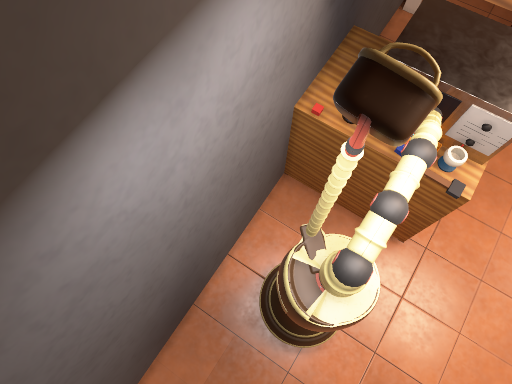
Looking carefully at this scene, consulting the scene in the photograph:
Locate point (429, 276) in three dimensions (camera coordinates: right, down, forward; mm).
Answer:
(1182, 576, 2386)

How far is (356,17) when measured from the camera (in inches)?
81.02

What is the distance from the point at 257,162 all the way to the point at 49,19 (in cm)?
139.7

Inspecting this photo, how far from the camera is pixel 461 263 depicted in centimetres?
241.6

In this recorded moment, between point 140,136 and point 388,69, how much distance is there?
0.551 m

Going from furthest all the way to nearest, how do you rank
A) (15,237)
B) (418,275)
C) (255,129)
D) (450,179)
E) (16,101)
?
(418,275)
(450,179)
(255,129)
(15,237)
(16,101)

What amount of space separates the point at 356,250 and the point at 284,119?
0.969 m

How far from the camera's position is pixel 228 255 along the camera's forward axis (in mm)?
2454

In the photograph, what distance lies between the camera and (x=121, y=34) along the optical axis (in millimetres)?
614

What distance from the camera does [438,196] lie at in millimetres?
1806

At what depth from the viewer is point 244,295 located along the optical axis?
235.2 centimetres

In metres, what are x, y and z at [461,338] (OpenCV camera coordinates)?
(1.314, 0.937, 2.239)

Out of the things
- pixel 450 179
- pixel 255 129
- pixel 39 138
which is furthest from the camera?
pixel 450 179

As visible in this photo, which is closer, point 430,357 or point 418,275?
point 430,357

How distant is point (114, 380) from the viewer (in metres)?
1.692

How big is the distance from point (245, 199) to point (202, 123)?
103.1 centimetres

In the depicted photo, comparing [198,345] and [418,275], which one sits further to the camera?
[418,275]

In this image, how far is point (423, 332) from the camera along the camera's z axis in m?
2.255

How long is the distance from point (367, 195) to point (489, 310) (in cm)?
112.2

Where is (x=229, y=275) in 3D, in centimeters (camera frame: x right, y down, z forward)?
(-18.2, 57.3, 240.3)

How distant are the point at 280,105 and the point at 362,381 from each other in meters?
1.738

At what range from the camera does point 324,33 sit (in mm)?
1669

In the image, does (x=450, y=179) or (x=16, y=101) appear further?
(x=450, y=179)
